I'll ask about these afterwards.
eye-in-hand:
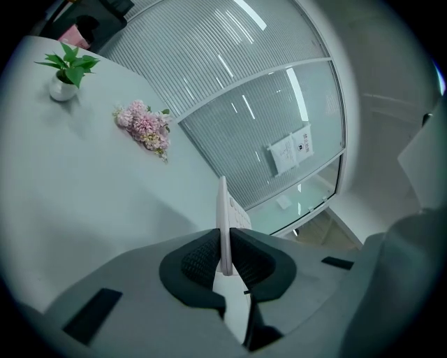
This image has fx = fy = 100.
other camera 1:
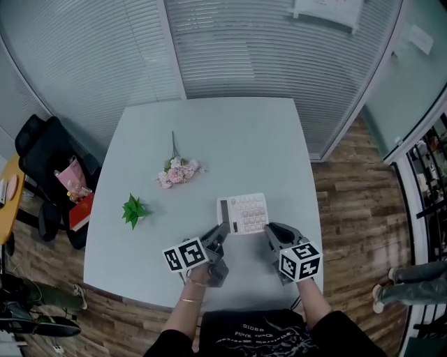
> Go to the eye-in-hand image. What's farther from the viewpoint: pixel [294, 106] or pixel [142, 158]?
pixel [294, 106]
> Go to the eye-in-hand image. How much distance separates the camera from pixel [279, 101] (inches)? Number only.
27.1
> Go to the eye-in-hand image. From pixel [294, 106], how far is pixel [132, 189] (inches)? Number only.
45.8
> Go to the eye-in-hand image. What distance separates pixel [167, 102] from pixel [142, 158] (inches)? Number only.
24.9
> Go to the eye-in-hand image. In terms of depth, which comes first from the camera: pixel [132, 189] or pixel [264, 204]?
pixel [132, 189]
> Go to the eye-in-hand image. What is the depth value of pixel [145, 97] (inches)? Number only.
14.5
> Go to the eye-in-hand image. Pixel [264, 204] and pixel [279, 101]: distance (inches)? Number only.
42.5
